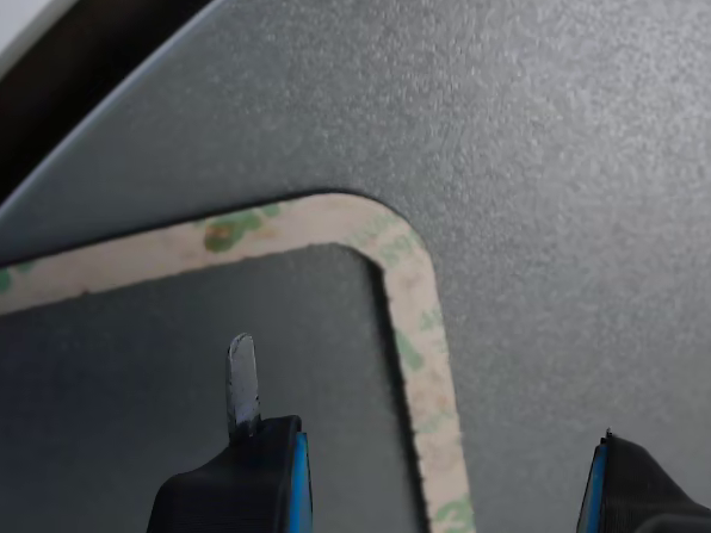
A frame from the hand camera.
Question: Not the pixel distance, the real one: how far is the point at <11, 142> from the point at <600, 305> (centimeters)? No need to be exact. Digits only.
Answer: 14

Question: What's the distance from my viewpoint to the point at <661, 329> (centimeters)? No need to be exact. Digits only.
Answer: 20

Question: Is the point at <363, 236> nearer the camera than the point at <554, 499>, or is it the reverse?
Answer: point at <363, 236>

